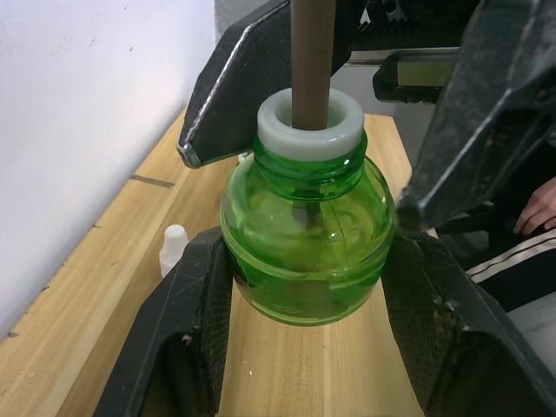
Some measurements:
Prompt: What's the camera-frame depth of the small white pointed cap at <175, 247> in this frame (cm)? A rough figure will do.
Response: about 23 centimetres

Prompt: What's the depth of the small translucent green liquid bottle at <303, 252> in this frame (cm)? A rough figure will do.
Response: about 7 centimetres

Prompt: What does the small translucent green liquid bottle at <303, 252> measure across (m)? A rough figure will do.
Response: about 0.04 metres

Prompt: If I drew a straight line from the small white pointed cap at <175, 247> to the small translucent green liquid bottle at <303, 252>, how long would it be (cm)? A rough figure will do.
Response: about 17 centimetres

